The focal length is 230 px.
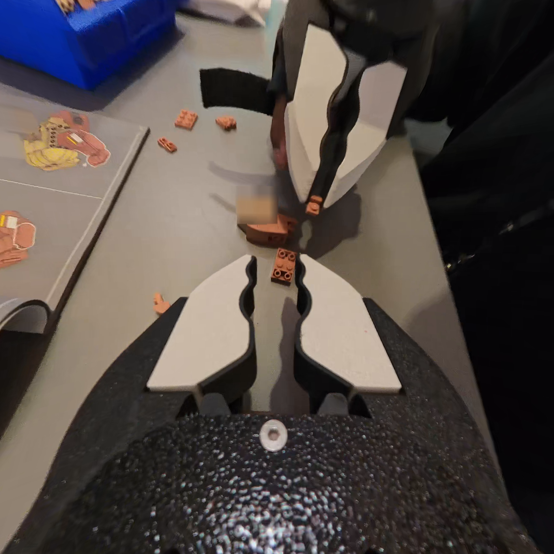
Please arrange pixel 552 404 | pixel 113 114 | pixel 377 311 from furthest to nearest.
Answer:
pixel 113 114 → pixel 552 404 → pixel 377 311

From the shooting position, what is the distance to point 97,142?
20.1 cm

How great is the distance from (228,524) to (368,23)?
214 millimetres

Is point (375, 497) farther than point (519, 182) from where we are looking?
No

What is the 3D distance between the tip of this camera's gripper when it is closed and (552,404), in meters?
0.21

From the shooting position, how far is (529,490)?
0.18 meters

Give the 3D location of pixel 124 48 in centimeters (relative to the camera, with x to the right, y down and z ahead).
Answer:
(-15.1, -22.6, 23.0)

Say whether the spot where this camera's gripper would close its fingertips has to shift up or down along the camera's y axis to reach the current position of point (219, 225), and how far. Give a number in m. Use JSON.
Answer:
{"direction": "up", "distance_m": 0.033}

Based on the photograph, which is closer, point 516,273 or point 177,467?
point 177,467

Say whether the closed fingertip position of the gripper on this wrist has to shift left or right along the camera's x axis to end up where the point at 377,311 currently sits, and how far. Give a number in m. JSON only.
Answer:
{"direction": "right", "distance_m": 0.038}

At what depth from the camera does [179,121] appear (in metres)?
0.23

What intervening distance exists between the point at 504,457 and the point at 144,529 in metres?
0.27

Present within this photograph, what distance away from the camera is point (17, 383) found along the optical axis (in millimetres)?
126

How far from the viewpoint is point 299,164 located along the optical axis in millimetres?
143

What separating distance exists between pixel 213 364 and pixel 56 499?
3.7 centimetres

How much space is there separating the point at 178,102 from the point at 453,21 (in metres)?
0.32

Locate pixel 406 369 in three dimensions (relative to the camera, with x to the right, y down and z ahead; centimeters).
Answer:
(3.7, 2.7, 6.7)

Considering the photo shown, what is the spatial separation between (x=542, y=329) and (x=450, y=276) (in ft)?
0.26

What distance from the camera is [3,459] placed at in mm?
114

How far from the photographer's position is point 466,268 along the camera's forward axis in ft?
0.71

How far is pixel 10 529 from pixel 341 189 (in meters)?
0.24

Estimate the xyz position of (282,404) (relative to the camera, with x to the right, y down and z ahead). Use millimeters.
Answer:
(4, 82, 149)

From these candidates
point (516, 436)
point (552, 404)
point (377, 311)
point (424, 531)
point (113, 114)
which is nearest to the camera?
point (424, 531)

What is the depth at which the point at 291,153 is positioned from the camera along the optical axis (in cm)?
14.2

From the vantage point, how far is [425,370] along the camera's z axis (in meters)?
0.07

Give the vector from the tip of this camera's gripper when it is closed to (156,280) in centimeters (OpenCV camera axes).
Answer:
(-8.5, 1.3, 2.3)
